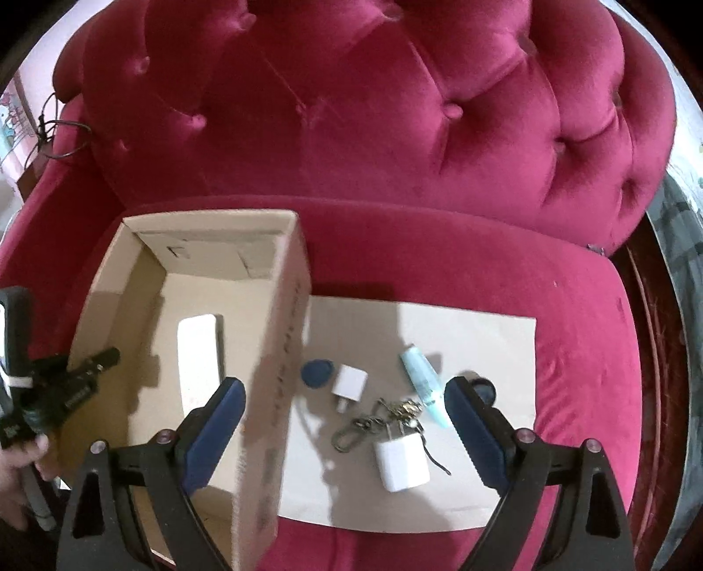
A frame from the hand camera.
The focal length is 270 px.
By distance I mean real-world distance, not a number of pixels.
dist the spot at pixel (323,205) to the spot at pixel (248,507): 14.3 inches.
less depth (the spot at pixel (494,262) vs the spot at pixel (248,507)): The spot at pixel (248,507).
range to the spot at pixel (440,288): 11.8 inches.
